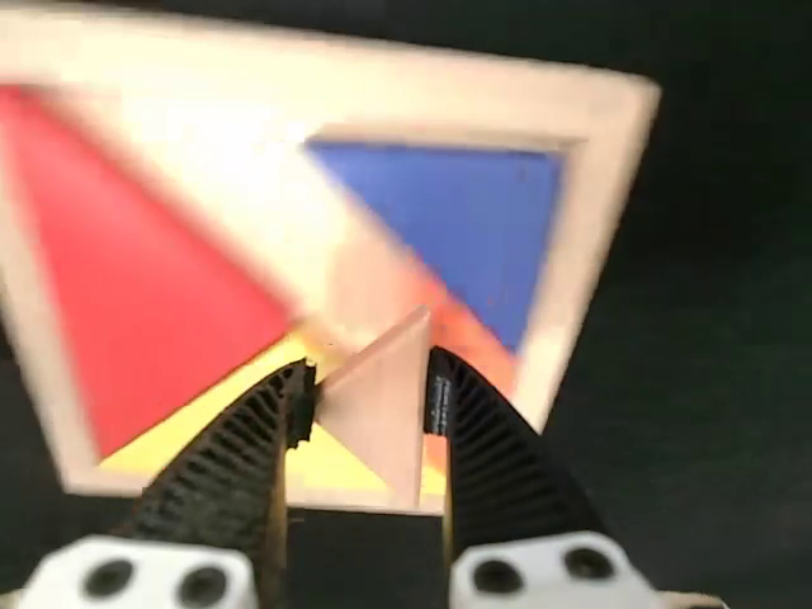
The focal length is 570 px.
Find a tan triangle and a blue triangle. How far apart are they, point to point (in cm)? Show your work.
Tan triangle: at (371, 409), depth ~ 12.1 cm
Blue triangle: at (472, 209), depth ~ 11.8 cm
Gap in the image plane ~ 4.6 cm
Depth gap = 12.1 - 11.8 = 0.3 cm
Total distance = sqrt(gap in the image plane**2 + depth gap**2) = sqrt(4.6**2 + 0.3**2) = 4.6 cm
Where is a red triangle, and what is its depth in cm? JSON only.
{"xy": [159, 314], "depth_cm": 12.3}
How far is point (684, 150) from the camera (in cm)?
11.4
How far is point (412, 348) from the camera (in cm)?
11.5
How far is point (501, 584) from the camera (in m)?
0.075
